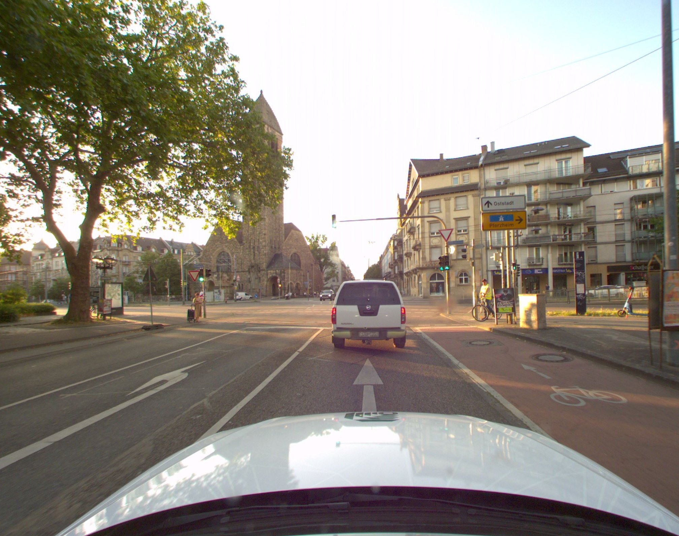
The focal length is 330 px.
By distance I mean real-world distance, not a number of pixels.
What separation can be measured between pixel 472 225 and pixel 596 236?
16.4 metres

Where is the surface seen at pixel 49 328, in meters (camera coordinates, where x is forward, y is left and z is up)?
(16.55, 13.62, -2.91)

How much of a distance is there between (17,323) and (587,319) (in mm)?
27673

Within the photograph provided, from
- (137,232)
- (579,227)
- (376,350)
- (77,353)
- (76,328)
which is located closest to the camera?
(376,350)

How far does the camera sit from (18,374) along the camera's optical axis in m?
7.45

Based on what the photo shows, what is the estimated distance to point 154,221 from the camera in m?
25.3

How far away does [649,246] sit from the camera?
3890 cm

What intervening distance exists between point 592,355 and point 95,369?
10.0 m

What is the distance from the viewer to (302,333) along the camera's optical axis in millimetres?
11079

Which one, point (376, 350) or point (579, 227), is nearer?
point (376, 350)

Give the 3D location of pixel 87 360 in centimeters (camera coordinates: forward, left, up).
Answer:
(873, 634, -234)

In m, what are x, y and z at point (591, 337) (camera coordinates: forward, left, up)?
(7.03, -5.89, -1.61)

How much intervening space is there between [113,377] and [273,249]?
74.8 m

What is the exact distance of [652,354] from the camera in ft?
17.5

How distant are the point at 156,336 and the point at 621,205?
53.3 metres

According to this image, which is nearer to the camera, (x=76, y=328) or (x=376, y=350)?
(x=376, y=350)

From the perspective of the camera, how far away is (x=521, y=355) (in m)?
6.42

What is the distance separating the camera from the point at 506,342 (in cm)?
791

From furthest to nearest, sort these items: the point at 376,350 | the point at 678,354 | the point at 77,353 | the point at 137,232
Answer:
the point at 137,232 > the point at 77,353 > the point at 376,350 > the point at 678,354

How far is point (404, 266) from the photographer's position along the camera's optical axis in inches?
2798

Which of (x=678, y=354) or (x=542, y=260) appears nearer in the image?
(x=678, y=354)

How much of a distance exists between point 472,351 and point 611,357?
2595mm

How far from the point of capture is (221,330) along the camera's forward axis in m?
13.9
